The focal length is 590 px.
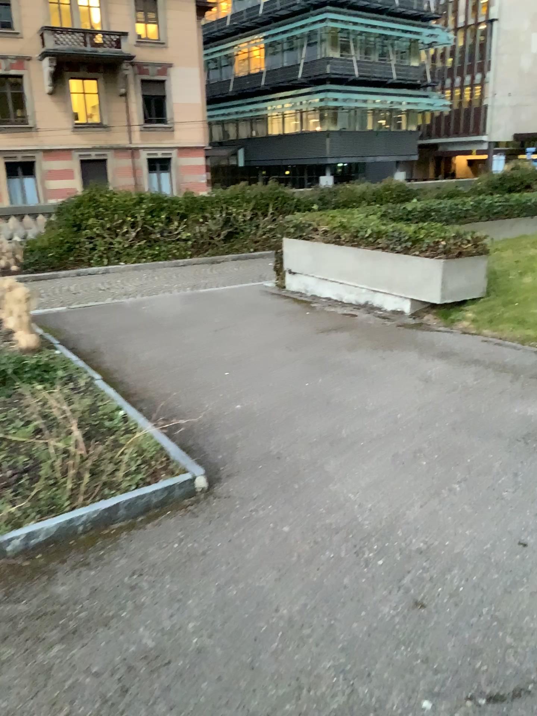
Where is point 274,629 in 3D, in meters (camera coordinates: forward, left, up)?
(1.90, -0.02, -0.89)

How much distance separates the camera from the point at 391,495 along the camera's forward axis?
263cm

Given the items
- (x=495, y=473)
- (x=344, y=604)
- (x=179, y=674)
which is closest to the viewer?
(x=179, y=674)

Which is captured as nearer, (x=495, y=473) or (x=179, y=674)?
(x=179, y=674)

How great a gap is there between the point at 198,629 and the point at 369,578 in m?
0.62

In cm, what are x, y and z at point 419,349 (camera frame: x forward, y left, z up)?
(465, -119, 0)

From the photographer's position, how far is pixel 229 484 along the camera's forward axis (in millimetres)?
2799

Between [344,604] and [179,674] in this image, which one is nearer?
[179,674]

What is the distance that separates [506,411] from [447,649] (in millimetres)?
1943

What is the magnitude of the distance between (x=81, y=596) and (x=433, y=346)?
3.39m

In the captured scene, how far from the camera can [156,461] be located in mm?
2955

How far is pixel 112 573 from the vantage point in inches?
86.3

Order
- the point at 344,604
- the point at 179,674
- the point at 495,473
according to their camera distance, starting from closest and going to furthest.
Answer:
the point at 179,674, the point at 344,604, the point at 495,473

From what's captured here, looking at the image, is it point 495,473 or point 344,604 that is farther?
point 495,473

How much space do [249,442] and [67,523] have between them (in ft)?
3.65

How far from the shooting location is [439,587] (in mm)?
2061

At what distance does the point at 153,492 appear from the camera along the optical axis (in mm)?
2576

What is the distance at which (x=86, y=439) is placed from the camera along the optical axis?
3.21 metres

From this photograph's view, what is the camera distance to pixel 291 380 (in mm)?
4164

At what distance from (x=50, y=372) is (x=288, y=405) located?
5.54ft

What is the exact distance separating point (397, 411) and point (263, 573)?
1650 mm

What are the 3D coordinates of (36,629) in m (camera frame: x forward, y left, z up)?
(1.94, 0.76, -0.91)

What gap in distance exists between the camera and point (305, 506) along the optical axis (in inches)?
101
